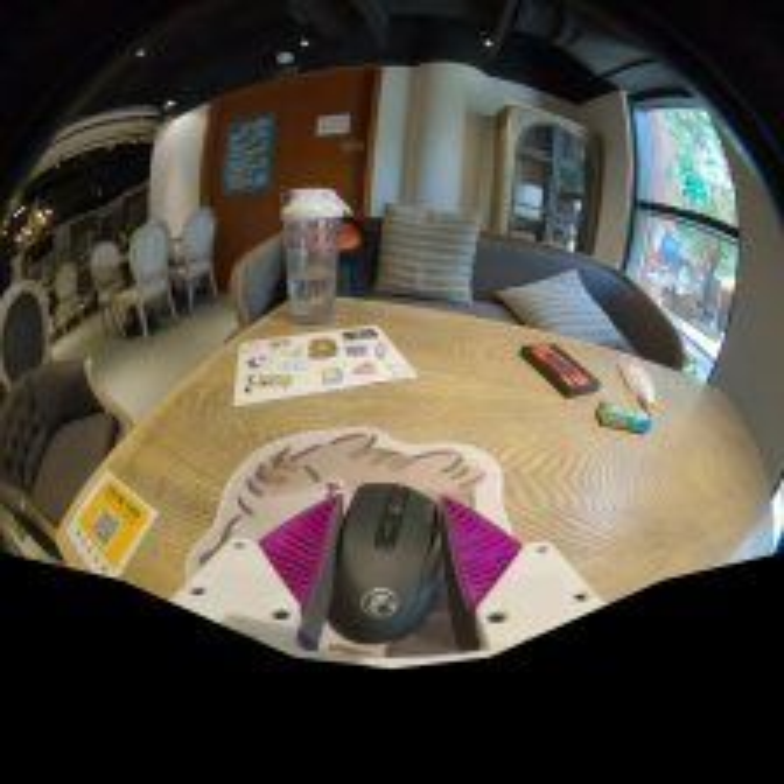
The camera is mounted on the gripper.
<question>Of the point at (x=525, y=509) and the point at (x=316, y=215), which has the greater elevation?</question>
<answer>The point at (x=316, y=215).</answer>
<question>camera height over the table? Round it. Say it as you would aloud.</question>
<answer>Twenty-one centimetres.</answer>
